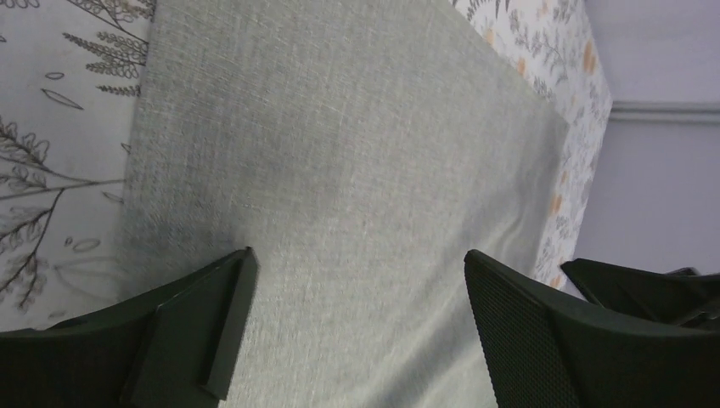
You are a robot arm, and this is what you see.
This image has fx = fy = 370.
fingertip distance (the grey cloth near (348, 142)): 0.062 metres
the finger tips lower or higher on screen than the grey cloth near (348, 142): lower
